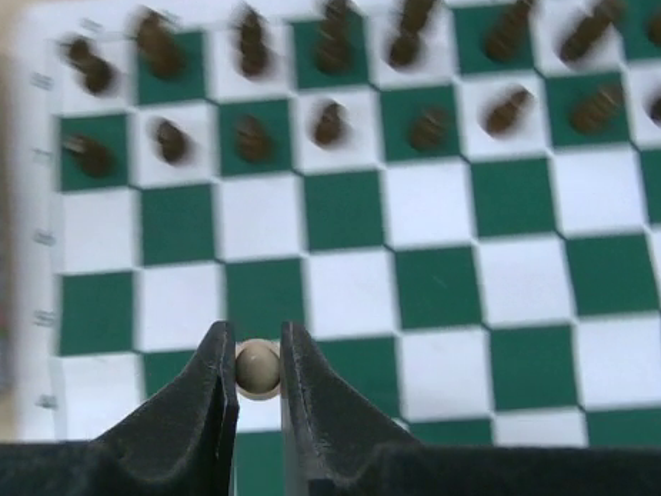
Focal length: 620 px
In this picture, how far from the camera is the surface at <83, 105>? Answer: 27.8 centimetres
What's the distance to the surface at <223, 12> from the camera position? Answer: 28.9 centimetres
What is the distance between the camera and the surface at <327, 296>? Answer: 26.9 centimetres
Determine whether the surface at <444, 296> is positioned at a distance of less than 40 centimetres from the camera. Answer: yes
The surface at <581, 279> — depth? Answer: 27.5 centimetres
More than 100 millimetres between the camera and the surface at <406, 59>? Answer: yes
